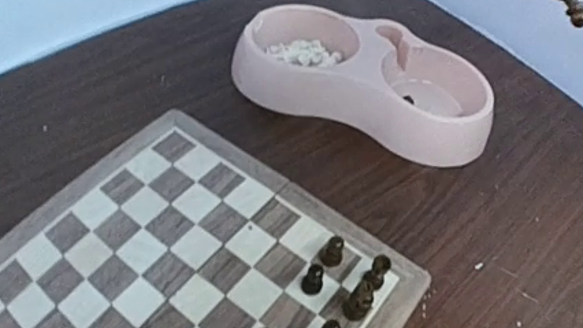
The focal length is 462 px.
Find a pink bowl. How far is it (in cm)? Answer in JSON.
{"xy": [347, 103], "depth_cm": 47.1}
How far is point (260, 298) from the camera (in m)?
0.320
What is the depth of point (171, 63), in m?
0.508
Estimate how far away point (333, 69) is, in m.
0.459
